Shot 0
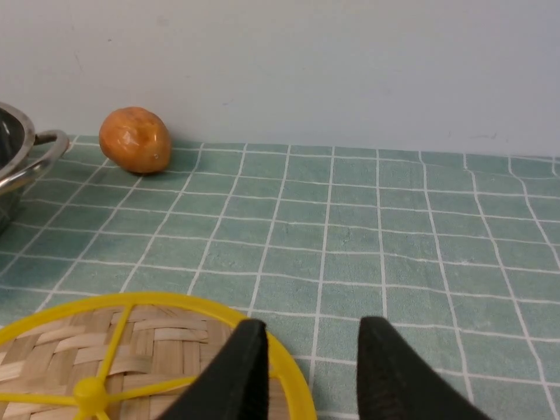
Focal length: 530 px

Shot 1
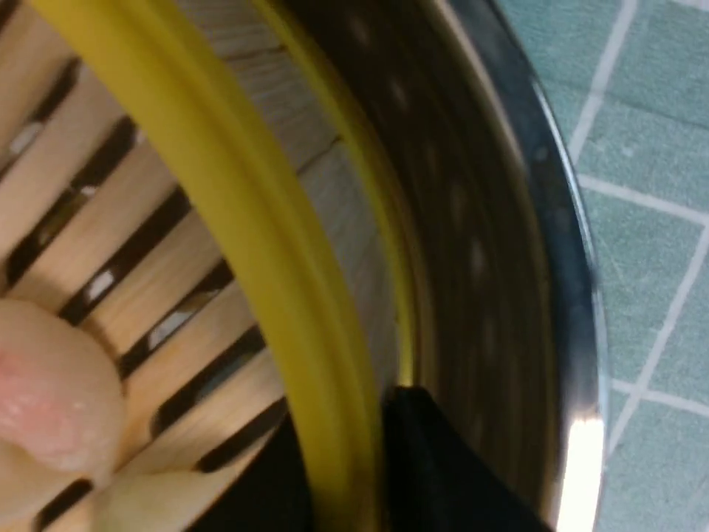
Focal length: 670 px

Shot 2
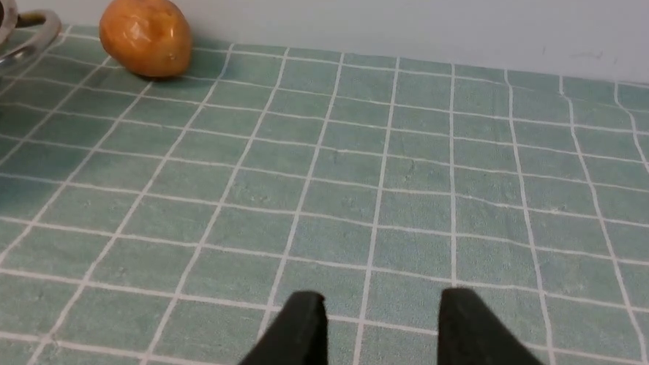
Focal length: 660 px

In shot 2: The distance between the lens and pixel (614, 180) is 17.0 inches.
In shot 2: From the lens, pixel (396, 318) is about 12.7 inches away.
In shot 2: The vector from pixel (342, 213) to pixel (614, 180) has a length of 7.4 inches.
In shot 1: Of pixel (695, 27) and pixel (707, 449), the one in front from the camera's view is pixel (695, 27).
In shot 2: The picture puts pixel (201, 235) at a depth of 14.6 inches.
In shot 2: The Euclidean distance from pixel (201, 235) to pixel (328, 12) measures 10.4 inches.
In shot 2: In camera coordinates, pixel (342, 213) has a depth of 15.4 inches.
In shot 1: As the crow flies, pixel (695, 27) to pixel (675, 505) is 4.8 inches.
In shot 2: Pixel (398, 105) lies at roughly 20.0 inches from the camera.
